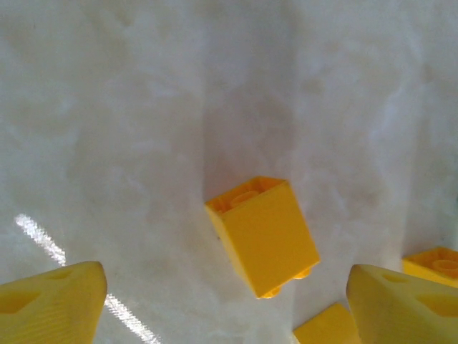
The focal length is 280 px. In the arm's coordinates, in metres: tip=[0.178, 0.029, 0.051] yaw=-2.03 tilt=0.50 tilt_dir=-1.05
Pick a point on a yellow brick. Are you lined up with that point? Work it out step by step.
Yellow brick: at (264, 233)
Spot straight below the gripper: (199, 240)
Error right in the picture ≈ 0.019 m
Error up in the picture ≈ 0.011 m
Picture right, in the arm's axes = (cos(yaw), sin(yaw)) = (cos(-2.03), sin(-2.03)) = (-0.443, -0.896)
Picture up, in the arm's axes = (-sin(yaw), cos(yaw)) = (0.896, -0.443)
Move = error right · picture right + error up · picture up = 0.019 · (-0.443, -0.896) + 0.011 · (0.896, -0.443) = (0.001, -0.022) m
Target = tip + move = (0.178, 0.029) + (0.001, -0.022) = (0.179, 0.007) m
Distance to move = √(0.001² + (-0.022)²) = 0.022 m
Lined up (within 0.02 m)? 0.022 ≥ 0.02, so no
